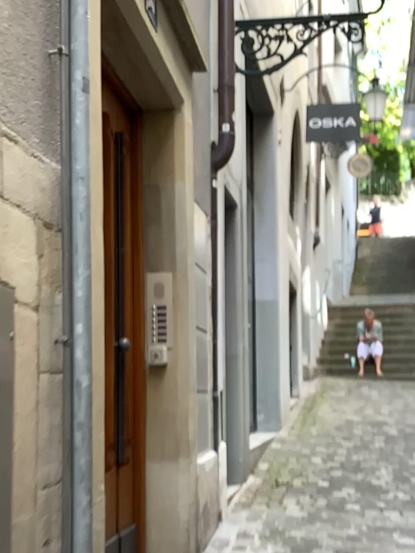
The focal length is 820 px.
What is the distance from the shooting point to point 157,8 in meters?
3.38

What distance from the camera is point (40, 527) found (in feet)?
6.17

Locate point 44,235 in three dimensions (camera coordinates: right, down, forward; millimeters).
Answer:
(-384, -95, 1981)

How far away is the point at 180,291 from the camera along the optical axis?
12.7 ft

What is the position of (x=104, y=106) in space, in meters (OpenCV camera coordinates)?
(-0.37, -0.62, 3.11)

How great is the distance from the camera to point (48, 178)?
6.68 feet

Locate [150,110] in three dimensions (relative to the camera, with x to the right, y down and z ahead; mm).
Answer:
(-248, -722, 3698)

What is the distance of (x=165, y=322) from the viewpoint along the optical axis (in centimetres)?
372

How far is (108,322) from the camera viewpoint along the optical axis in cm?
329

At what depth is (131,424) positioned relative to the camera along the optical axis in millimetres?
3460

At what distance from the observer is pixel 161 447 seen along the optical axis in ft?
11.8

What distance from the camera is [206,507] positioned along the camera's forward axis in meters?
4.26
